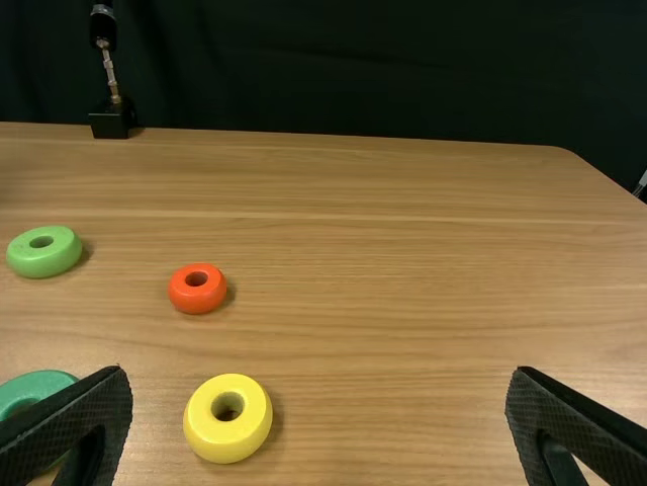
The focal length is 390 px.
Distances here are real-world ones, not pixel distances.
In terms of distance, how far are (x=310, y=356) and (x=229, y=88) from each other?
55.6cm

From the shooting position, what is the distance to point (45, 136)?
1.755 feet

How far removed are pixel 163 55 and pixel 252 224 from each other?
0.433 meters

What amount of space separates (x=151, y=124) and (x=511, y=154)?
0.619 metres

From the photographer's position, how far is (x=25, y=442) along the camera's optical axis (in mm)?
64

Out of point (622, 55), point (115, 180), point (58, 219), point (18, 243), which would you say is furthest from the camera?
point (622, 55)

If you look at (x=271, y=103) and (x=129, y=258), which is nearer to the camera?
(x=129, y=258)

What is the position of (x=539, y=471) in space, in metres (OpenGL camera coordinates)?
(0.046, -0.047, -0.081)

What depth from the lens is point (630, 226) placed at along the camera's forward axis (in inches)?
17.73

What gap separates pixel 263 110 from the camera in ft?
2.296

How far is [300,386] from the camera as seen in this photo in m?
0.254

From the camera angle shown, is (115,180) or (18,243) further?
(115,180)

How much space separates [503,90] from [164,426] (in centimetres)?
71.2

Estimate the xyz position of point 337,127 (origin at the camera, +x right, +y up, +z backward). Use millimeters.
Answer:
(36, 214, -714)

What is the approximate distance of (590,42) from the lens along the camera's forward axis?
628 mm

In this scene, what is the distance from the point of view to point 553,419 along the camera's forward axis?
2.97 inches

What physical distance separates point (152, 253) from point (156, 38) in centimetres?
46.3

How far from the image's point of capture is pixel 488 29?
62.1cm

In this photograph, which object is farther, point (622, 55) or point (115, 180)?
point (622, 55)

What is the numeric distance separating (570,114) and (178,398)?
0.775 meters

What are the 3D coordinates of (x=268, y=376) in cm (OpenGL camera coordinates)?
(-3.2, -8.6, -25.8)

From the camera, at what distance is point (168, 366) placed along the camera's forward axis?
10.19 inches

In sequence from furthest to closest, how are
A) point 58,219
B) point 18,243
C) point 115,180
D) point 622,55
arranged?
1. point 622,55
2. point 115,180
3. point 58,219
4. point 18,243
